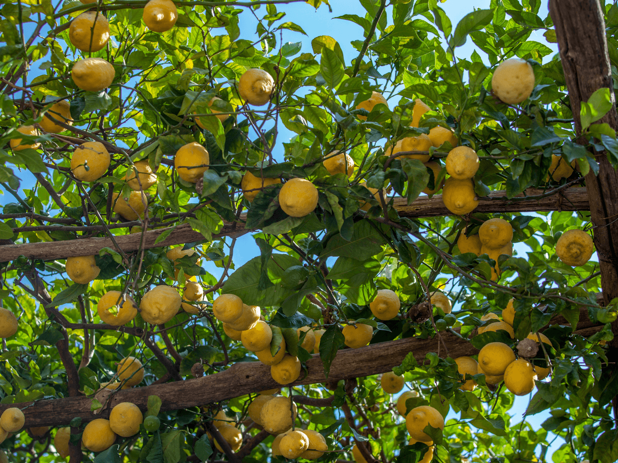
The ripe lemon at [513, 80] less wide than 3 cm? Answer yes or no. No.
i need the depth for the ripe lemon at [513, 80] 1053 mm, roughly.
